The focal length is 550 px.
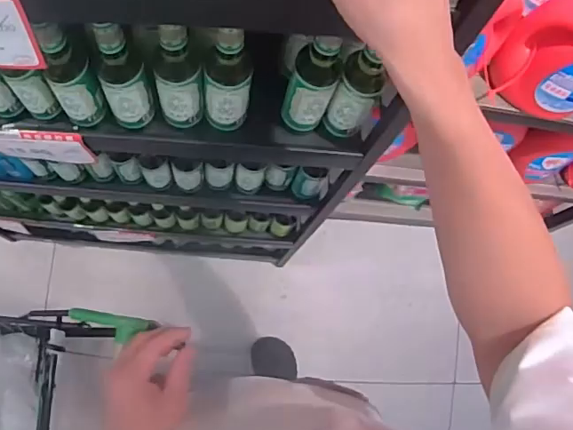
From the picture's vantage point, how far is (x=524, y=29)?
26.39 inches

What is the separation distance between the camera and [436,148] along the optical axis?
0.315 m

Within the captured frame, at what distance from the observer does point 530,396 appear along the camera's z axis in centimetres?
28.6

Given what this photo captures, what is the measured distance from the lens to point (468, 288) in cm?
36.5

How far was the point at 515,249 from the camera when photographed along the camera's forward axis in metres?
0.331

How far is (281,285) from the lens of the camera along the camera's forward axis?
1.540 meters

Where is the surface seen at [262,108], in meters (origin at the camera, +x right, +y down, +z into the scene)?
(-0.027, -0.123, 0.625)

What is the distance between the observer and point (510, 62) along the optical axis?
71.7 cm

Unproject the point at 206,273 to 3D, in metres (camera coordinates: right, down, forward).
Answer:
(-0.223, 0.164, 1.518)

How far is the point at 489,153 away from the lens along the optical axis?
31.5 cm

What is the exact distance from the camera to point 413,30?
11.14 inches
